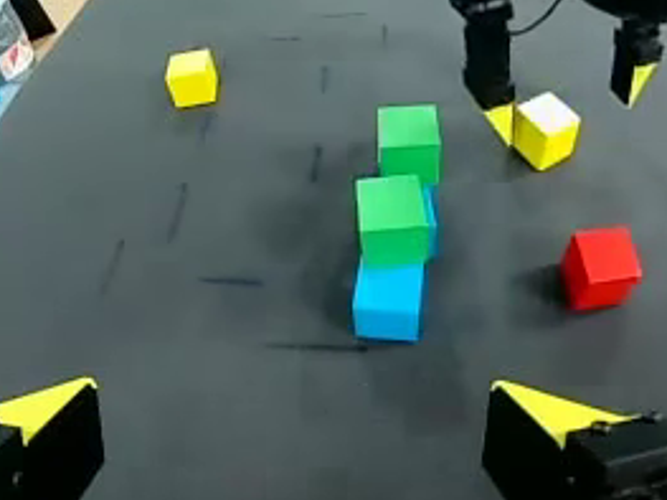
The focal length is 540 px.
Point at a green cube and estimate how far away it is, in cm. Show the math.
Pixel: (394, 219)
Edge pixels: (389, 178), (397, 264)
Span in the image = sqrt((397 - 389)^2 + (264 - 178)^2) = 86 px
True span ≈ 3.9 cm
Depth = focal length * true span / span in the image = 540 * 3.9 / 86 = 24.5 cm
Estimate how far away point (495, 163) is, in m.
0.314
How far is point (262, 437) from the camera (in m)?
0.229
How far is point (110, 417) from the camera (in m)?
0.245
